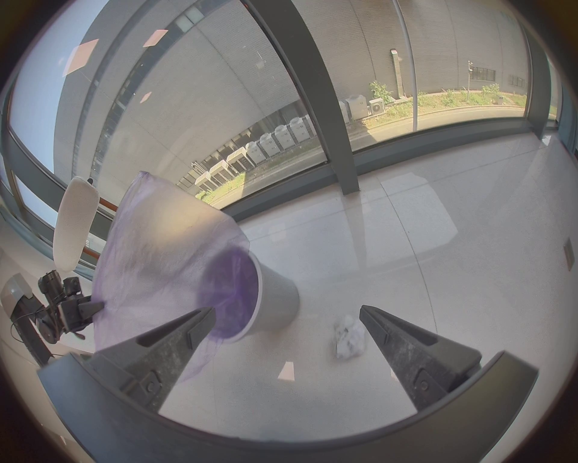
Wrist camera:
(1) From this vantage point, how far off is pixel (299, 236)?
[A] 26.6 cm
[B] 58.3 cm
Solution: B
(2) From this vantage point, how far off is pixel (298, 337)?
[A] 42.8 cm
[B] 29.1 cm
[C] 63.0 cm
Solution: A
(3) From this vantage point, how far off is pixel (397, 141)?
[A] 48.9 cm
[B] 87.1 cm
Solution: A
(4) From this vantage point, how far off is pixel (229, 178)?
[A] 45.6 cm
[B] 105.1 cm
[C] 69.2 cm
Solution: C
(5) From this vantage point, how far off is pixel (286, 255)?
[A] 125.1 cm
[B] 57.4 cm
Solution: B
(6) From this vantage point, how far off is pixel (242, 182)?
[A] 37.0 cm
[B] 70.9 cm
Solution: B
